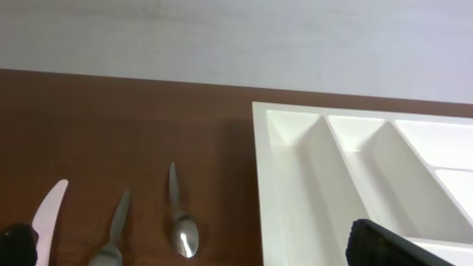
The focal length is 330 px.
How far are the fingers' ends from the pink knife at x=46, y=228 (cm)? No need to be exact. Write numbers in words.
Twenty-seven centimetres
